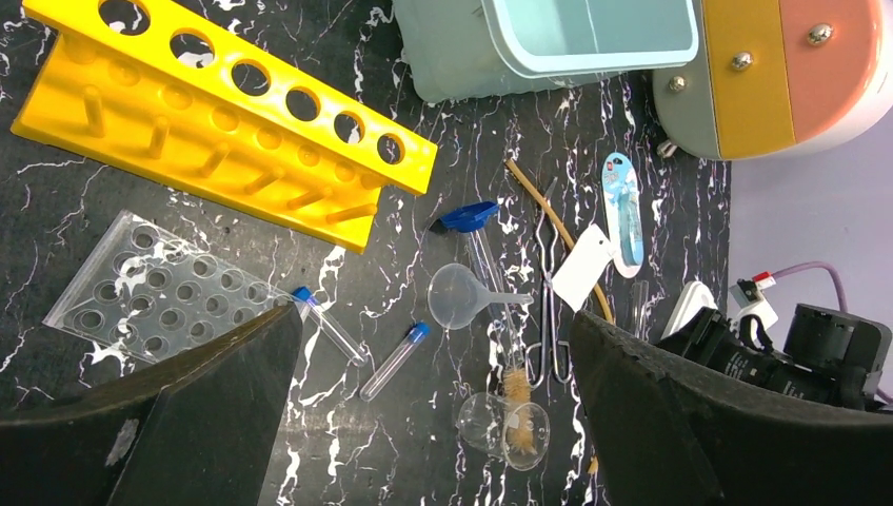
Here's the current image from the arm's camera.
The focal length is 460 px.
If the picture stays fixed, which way must the frame move to put the white card near [581, 266] in the centre, left or right? right
To look directly at the white card near [581, 266], should a person sharing the camera's viewpoint turn left or right? right
